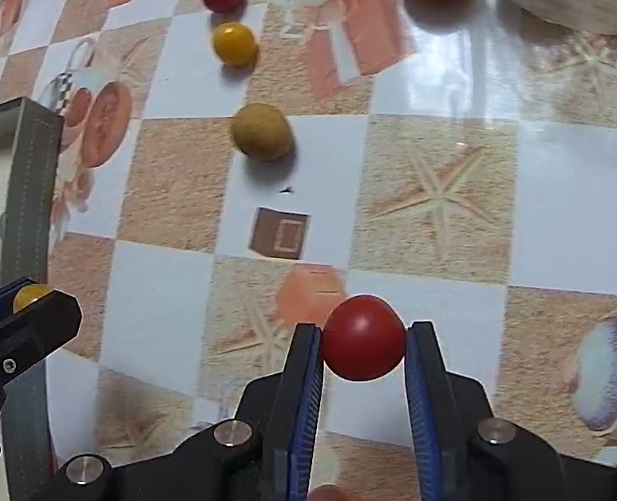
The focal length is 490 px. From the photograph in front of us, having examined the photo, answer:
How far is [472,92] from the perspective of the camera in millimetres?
184

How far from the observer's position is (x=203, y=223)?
0.224 metres

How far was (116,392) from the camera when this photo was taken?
0.230 metres

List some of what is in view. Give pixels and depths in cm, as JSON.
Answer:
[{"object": "red cherry tomato", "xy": [363, 338], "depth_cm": 11.3}, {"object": "brown longan", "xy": [262, 131], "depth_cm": 19.5}]

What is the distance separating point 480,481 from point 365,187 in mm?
143

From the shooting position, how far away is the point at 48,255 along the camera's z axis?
26.5 centimetres

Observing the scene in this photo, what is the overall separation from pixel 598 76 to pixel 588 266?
0.258 feet

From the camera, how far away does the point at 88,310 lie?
24.5 centimetres

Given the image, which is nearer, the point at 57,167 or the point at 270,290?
the point at 270,290

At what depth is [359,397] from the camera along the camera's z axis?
0.185m

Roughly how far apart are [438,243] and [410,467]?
0.288 ft

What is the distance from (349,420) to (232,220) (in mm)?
100

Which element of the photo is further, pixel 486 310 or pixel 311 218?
pixel 311 218

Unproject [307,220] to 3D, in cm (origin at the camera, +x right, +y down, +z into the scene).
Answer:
(0.0, -1.2, 20.4)

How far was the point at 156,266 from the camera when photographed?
0.231 metres

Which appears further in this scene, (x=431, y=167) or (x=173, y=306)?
(x=173, y=306)

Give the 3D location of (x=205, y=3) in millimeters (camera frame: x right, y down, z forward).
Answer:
(-57, -128, 232)

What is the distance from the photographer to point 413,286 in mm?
183
